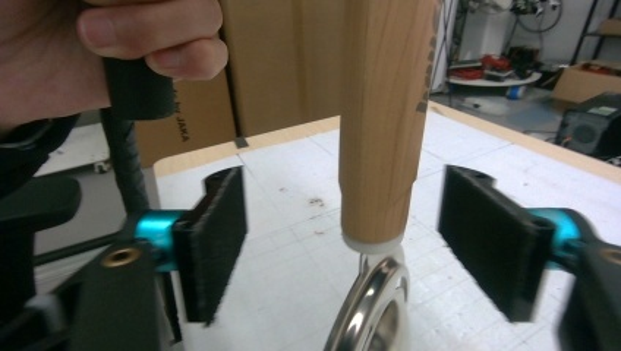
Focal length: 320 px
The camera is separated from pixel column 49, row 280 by 115.1 centimeters.
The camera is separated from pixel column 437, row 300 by 25.8 centimeters.
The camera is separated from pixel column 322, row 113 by 209.1 centimeters.
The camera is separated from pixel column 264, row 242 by 33.0 centimeters.
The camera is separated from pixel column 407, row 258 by 30.1 centimeters.
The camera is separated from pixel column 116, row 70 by 13.1 centimeters.
